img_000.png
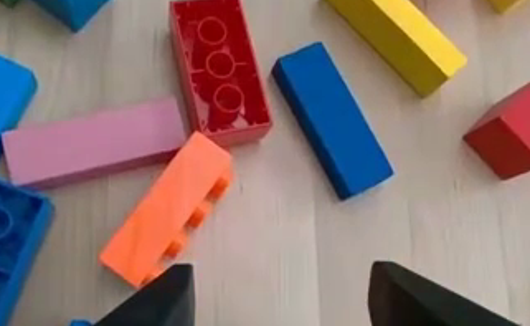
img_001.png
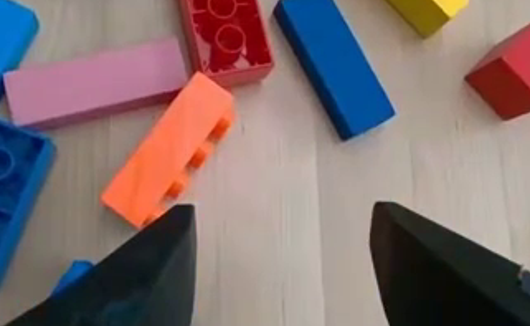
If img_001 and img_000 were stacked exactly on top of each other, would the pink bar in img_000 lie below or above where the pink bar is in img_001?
Below
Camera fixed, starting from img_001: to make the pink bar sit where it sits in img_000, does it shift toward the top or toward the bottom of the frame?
Toward the bottom
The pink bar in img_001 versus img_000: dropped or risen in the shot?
Risen
